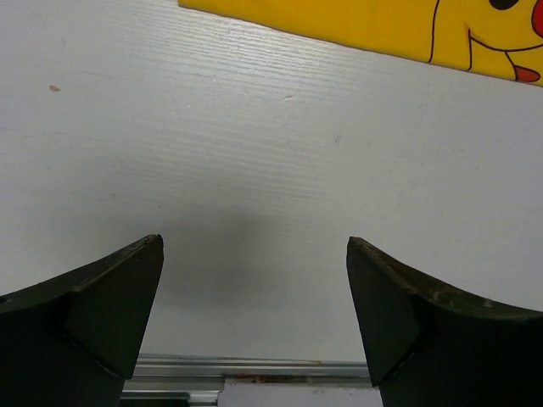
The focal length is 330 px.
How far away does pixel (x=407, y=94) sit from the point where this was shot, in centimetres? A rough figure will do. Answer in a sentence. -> Measured from the camera, pixel (x=407, y=94) is 25 centimetres away.
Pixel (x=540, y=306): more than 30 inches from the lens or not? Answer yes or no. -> No.
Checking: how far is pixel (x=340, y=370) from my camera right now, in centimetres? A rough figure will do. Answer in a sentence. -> From the viewpoint of this photo, pixel (x=340, y=370) is 32 centimetres away.
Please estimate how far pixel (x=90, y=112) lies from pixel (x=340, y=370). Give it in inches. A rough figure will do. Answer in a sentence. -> From pixel (x=90, y=112) to pixel (x=340, y=370) it is 12 inches.
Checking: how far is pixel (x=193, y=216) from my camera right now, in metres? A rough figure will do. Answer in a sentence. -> The camera is separated from pixel (x=193, y=216) by 0.26 metres.
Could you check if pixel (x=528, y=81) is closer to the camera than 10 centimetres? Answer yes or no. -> No.
